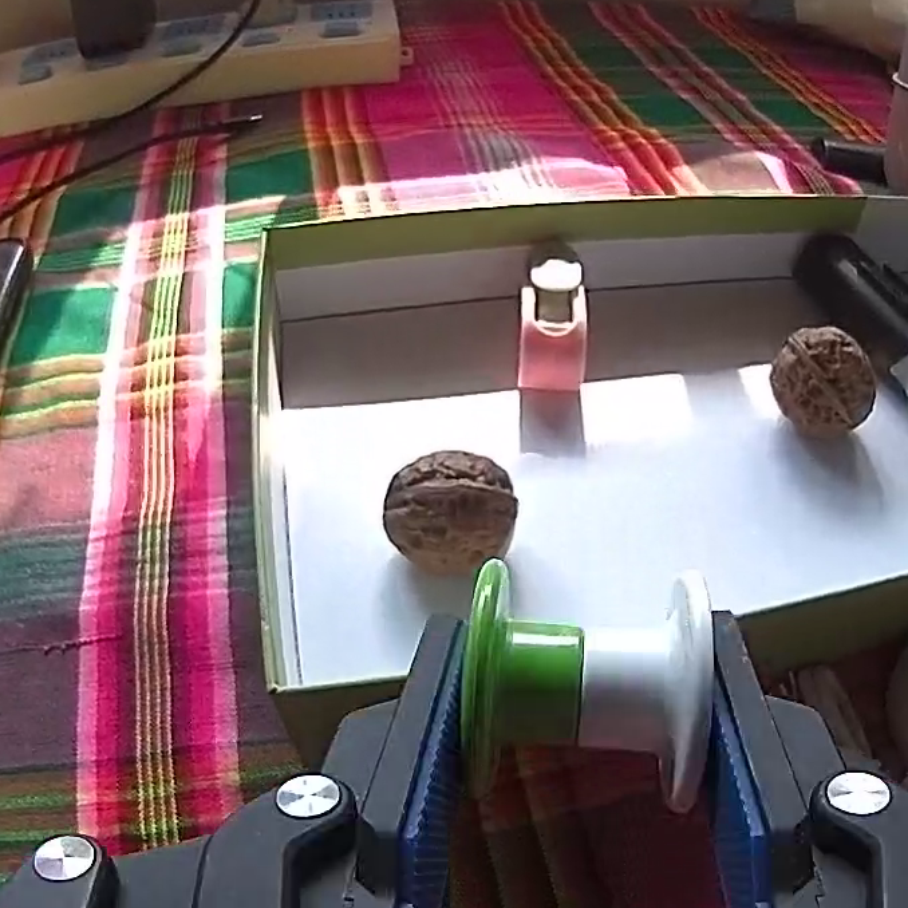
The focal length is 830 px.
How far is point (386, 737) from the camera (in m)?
0.090
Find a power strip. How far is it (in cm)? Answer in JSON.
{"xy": [10, 94], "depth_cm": 31.8}
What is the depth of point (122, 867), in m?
0.069
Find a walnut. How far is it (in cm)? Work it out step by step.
Location: (447, 505)
Edges: (383, 512), (516, 512)
Size in pixels = 516 - 383 = 133 px
Actual size ~ 2.9 cm
Depth = focal length * actual size / size in pixels = 830 * 2.9 / 133 = 18.1 cm
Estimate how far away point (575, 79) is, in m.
0.409
